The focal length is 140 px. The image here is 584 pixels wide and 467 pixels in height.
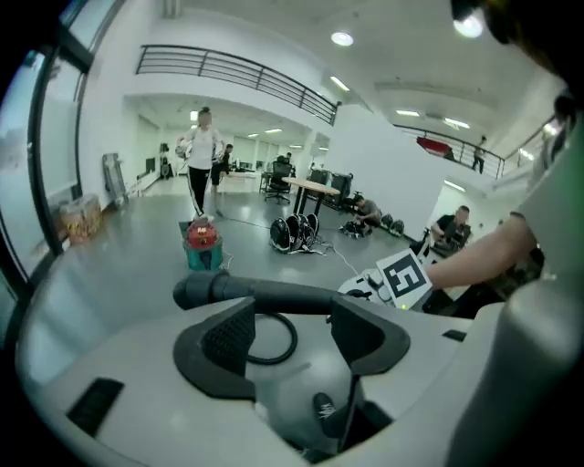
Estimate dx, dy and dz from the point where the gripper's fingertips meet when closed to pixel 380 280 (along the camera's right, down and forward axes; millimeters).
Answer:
(141, 29, 91)

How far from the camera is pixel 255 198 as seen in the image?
11.677 ft

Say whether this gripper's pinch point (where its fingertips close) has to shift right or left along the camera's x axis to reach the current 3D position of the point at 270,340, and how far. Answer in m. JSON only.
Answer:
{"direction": "left", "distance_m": 0.149}

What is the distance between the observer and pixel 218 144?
1611mm

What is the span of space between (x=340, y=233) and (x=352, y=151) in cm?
322.6

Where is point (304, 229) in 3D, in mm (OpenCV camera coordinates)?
(153, -26, 1695)

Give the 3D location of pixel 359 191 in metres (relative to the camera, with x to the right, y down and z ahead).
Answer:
(2.172, -1.295, 4.056)

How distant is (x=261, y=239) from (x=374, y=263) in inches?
66.23

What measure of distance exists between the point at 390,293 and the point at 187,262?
1.59 metres

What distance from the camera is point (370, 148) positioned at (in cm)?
353.4

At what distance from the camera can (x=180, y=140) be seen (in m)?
1.36

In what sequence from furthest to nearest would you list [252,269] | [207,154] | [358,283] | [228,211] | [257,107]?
1. [257,107]
2. [228,211]
3. [207,154]
4. [252,269]
5. [358,283]

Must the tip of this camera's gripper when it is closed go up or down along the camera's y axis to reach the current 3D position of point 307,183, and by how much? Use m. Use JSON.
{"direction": "up", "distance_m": 0.802}

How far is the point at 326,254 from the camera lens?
6.015 ft

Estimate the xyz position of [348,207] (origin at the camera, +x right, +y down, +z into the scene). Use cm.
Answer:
(174.6, -74.9, 408.3)

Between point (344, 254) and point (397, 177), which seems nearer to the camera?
point (344, 254)

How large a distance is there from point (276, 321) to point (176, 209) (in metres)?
2.65

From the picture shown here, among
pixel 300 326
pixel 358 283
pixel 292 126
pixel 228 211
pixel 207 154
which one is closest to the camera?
pixel 358 283

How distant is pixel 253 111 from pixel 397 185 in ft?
15.15

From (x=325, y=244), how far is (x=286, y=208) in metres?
1.55

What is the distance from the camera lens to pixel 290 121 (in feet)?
12.36

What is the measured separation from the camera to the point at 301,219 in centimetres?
169.3

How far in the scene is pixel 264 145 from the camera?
635.8 centimetres

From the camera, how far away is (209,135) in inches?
57.79

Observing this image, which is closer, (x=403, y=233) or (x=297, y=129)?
(x=403, y=233)

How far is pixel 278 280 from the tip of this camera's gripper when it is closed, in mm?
1240
